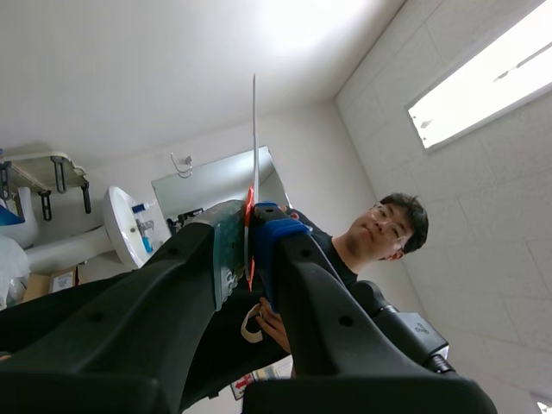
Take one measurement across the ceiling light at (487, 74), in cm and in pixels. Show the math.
True size ≈ 28.6 cm
Edge pixels: (474, 57), (511, 104)
Apparent size = sqrt((511 - 474)^2 + (104 - 57)^2) = 60 px
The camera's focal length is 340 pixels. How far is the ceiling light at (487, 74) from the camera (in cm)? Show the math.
Depth = focal length * true size / apparent size = 340 * 28.6 / 60 = 162.1 cm
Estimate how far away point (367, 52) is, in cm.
217.7
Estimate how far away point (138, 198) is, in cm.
248.2
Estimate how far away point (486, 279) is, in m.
2.085
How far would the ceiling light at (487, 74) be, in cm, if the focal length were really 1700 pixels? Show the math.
Depth = focal length * true size / apparent size = 1700 * 28.6 / 60 = 810.3 cm
